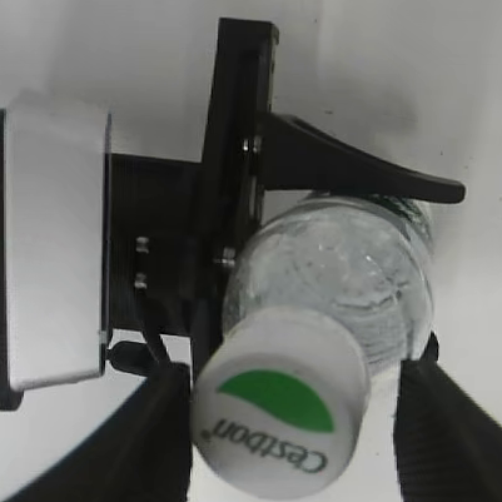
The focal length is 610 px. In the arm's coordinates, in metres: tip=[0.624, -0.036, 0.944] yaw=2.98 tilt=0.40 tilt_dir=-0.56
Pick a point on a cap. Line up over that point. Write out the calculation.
Cap: at (277, 421)
Spot straight below the gripper: (296, 406)
Gap right in the image ≈ 0.004 m
Gap up in the image ≈ 0.008 m (measured parallel to the ground, though from here the point appears below the landing spot)
Image right, in the arm's axes = (cos(yaw), sin(yaw)) = (cos(2.98), sin(2.98)) = (-0.987, 0.161)
Image up, in the arm's axes = (-sin(yaw), cos(yaw)) = (-0.161, -0.987)
Move = gap right × image right + gap up × image up = 0.004 × (-0.987, 0.161) + 0.008 × (-0.161, -0.987) = (-0.005, -0.007) m
New position = tip + move = (0.624, -0.036) + (-0.005, -0.007) = (0.619, -0.043) m
Distance to move = √((-0.005)² + (-0.007)²) = 0.009 m
Lined up to begin with (within 0.02 m)? 0.009 < 0.02, so yes
